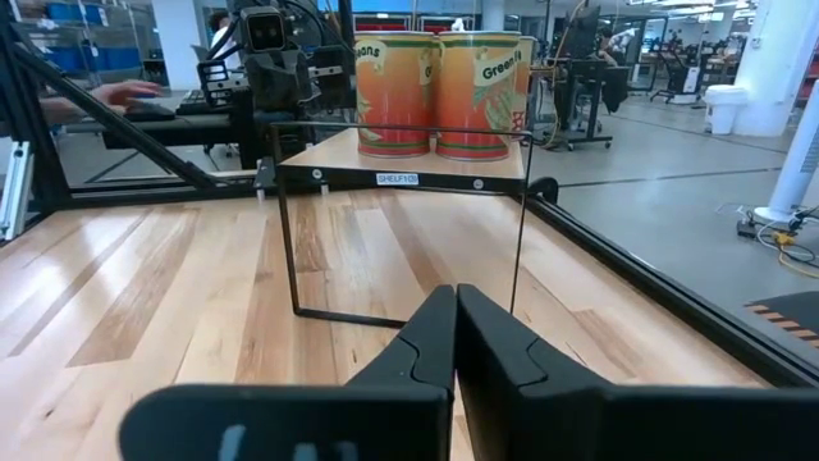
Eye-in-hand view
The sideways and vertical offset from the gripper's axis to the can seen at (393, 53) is 3cm left and 7cm up.
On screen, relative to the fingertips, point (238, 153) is higher.
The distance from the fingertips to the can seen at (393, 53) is 29cm.
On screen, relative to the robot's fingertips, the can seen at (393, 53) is higher.
